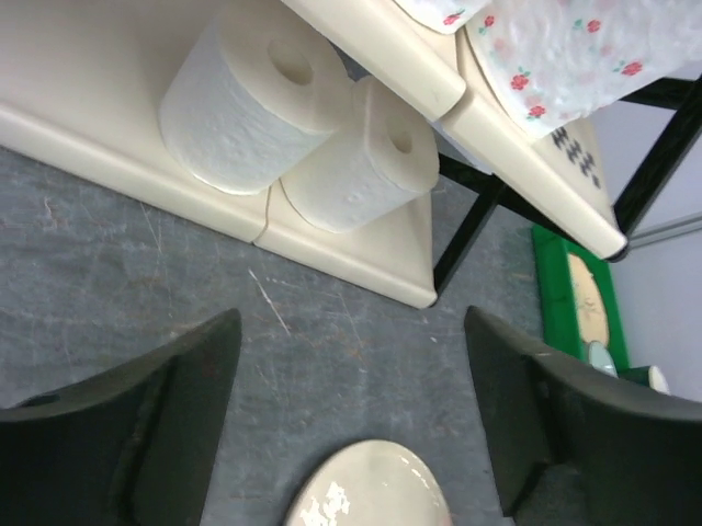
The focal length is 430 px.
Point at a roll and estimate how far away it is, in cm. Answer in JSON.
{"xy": [259, 93], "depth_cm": 26.6}
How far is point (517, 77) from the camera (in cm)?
24.5
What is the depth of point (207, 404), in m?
0.117
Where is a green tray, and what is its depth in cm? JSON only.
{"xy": [562, 334], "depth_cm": 71.9}
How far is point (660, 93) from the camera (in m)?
0.380
